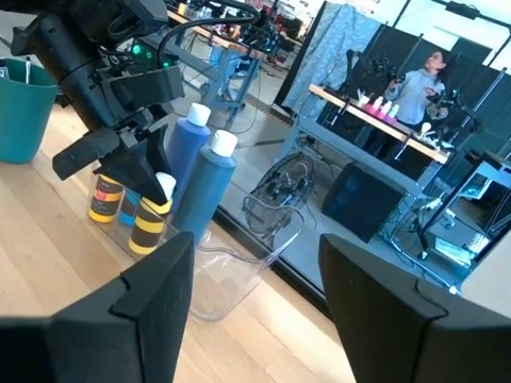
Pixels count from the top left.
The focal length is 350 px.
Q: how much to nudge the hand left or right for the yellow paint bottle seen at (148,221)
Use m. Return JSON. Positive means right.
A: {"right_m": -0.100}
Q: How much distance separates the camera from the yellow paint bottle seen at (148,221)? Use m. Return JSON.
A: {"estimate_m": 0.386}
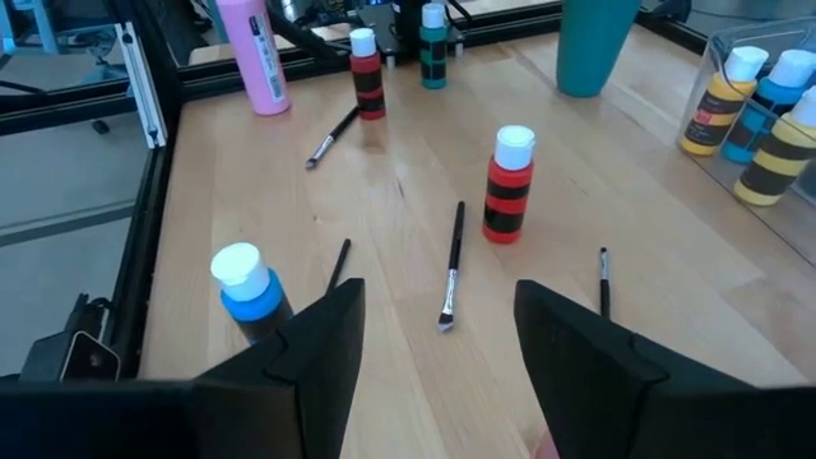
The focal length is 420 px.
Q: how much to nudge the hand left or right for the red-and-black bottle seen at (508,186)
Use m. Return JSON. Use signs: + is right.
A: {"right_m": 0.066}
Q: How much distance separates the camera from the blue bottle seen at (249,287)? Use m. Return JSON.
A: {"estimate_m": 0.229}
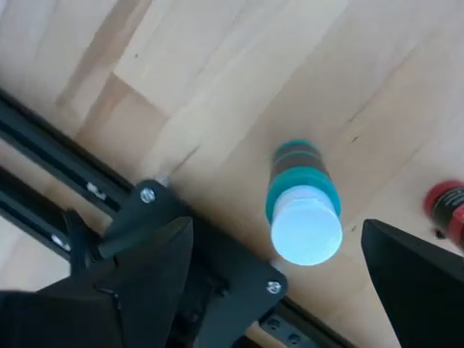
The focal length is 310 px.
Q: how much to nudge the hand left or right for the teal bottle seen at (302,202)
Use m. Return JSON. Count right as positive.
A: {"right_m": 0.011}
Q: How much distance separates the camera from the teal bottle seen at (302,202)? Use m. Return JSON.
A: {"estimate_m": 0.119}
